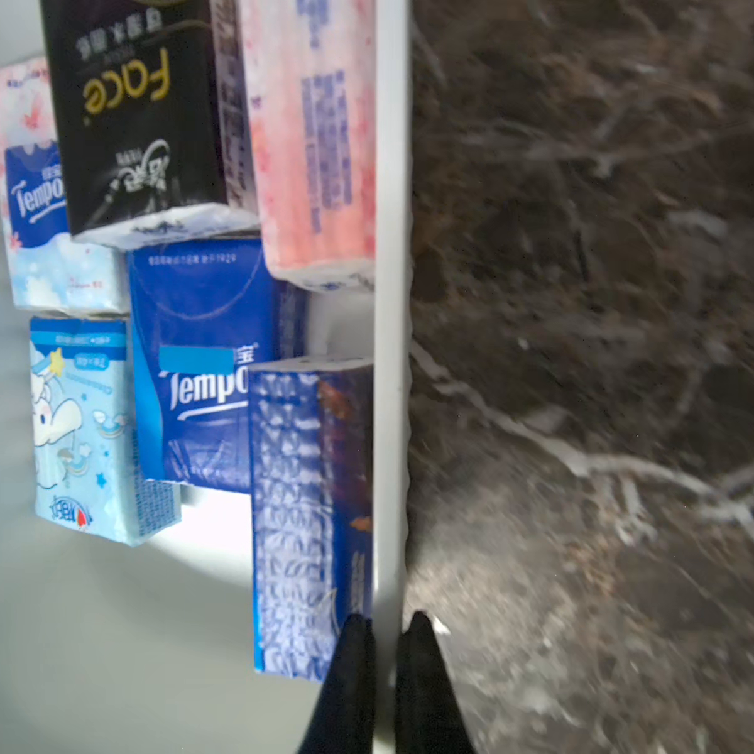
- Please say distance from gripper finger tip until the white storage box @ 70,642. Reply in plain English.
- 0.140 m away.
